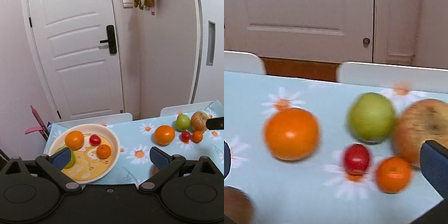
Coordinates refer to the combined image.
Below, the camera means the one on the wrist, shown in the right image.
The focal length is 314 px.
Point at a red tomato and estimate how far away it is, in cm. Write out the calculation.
Position in the image: (357, 158)
Edges: (342, 161), (371, 161)
Size in the image = 371 - 342 = 29 px
True size ≈ 2.9 cm
Distance from the camera = focal length · true size / size in the image = 314 · 2.9 / 29 = 31.4 cm
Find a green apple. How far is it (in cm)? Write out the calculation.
Position in the image: (371, 116)
Edges: (362, 141), (380, 94)
Size in the image = √((380 - 362)² + (141 - 94)²) = 50 px
True size ≈ 5.4 cm
Distance from the camera = focal length · true size / size in the image = 314 · 5.4 / 50 = 33.9 cm
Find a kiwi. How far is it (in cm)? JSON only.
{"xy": [230, 206], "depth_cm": 26.1}
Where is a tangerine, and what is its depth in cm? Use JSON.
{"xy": [394, 174], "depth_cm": 28.1}
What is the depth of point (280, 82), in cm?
42.2
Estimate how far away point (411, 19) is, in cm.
131.4
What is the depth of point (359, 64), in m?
0.39
